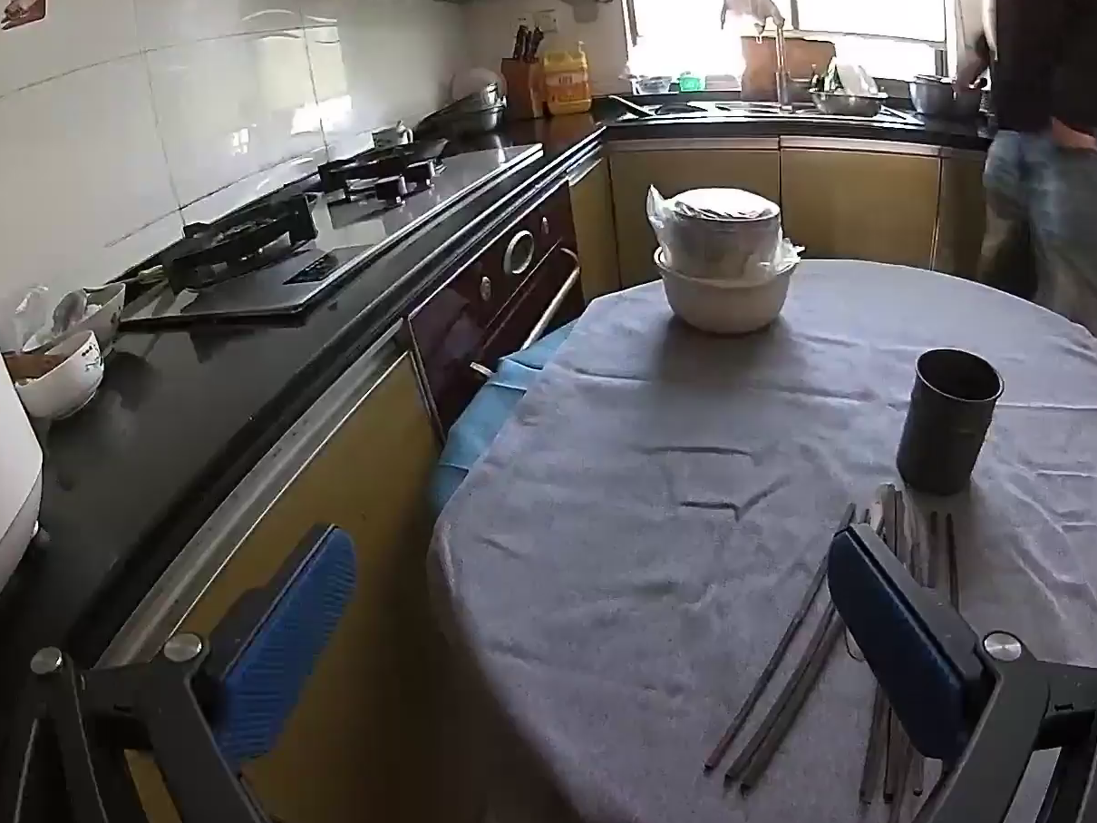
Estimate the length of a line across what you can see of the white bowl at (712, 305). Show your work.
Physical size ≈ 15.3 cm
Edge pixels: (664, 287), (785, 301)
Size in the image = √((785 - 664)² + (301 - 287)²) = 122 px
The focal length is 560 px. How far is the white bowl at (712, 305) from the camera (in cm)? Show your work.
Distance from the camera = focal length × physical size / size in the image = 560 × 15.3 / 122 = 70.2 cm
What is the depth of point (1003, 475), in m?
0.405
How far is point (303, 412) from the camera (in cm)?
38.0
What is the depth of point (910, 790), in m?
0.213
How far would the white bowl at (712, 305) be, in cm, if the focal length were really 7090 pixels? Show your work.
Distance from the camera = focal length × physical size / size in the image = 7090 × 15.3 / 122 = 889.2 cm
